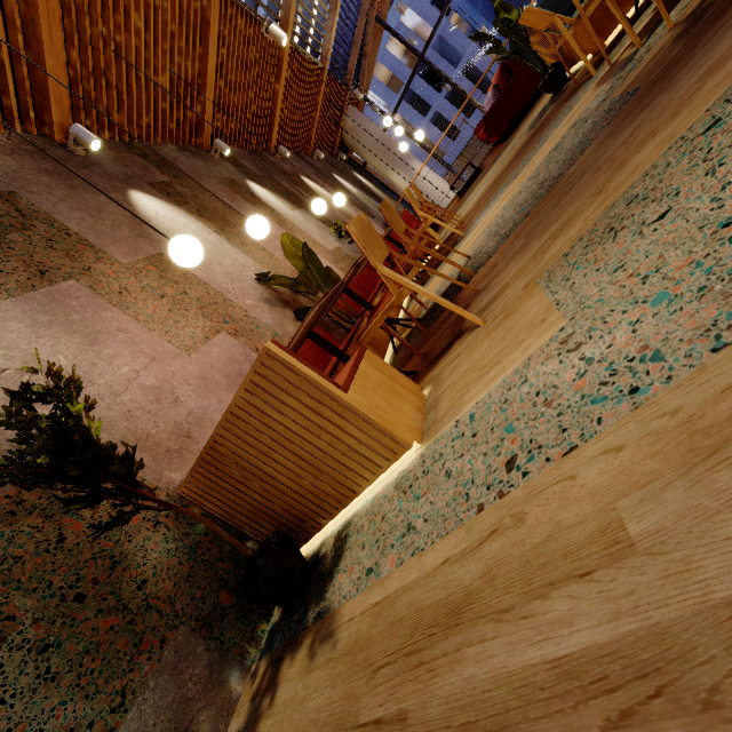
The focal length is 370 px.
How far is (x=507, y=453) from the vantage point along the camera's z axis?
105cm

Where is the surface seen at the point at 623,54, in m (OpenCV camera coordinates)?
(1.99, -2.41, 2.83)

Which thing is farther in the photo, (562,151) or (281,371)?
(562,151)

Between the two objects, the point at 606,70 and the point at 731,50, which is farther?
the point at 606,70

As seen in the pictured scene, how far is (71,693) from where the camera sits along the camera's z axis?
1.39 m

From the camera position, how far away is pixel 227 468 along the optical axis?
6.23 ft

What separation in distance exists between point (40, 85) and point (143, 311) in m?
2.83

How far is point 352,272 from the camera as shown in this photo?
2.83m

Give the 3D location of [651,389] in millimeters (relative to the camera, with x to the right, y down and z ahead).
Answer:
(597, 49, 766)

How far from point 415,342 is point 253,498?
169 centimetres

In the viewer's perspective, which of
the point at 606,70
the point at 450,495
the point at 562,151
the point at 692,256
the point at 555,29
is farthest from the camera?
the point at 555,29

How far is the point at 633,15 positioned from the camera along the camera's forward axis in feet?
11.4

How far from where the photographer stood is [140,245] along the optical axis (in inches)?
137

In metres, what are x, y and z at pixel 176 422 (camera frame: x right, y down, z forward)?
(-1.25, 0.37, 2.42)

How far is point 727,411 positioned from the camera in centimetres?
61

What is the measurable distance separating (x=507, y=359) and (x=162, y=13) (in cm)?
641

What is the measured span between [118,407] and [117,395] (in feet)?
0.32

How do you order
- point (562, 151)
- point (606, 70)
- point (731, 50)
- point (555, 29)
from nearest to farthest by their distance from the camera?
point (731, 50) < point (562, 151) < point (606, 70) < point (555, 29)

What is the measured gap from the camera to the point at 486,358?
1583 millimetres

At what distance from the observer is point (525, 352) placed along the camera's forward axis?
132cm

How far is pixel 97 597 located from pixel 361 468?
129 cm

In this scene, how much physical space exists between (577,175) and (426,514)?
2.00m

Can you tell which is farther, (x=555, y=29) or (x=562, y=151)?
(x=555, y=29)
